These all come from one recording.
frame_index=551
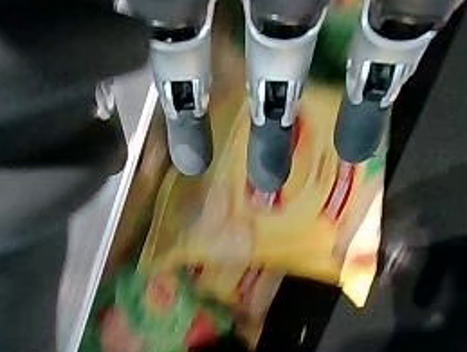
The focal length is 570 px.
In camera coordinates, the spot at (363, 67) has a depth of 158 mm.
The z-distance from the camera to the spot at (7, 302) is 58 mm.
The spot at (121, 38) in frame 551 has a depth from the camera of 59 mm.
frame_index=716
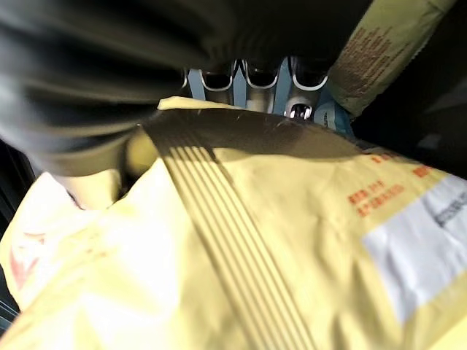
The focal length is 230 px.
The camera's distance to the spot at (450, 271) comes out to 63 mm.
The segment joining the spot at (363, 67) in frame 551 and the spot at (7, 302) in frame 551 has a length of 121 mm.
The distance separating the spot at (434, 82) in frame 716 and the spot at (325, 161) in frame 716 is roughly 88 mm.
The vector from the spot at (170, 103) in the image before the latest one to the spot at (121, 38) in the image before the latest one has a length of 119 mm.
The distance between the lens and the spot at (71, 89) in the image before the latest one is 54 mm.
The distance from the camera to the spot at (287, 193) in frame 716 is 73 mm.
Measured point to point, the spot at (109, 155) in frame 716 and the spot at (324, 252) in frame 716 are 67 mm apart.
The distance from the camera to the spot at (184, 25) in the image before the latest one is 146 mm.
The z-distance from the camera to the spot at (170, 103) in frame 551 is 178 mm.
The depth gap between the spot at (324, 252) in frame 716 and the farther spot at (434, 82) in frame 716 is 52 mm.
